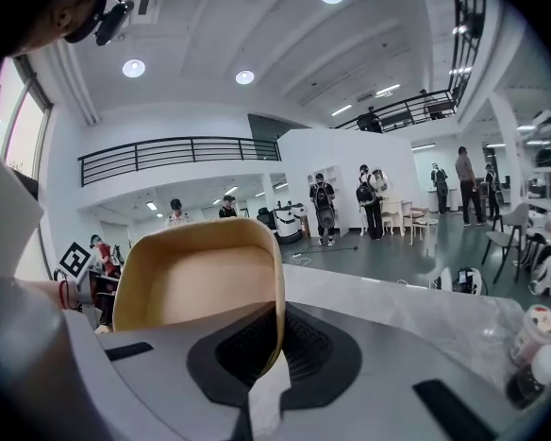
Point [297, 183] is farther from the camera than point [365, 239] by 1.94m.
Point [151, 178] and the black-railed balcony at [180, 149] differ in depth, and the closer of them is point [151, 178].
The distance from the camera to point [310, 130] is 4.06m.
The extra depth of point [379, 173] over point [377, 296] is 2.56m.
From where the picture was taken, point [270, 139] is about 5.34m away.
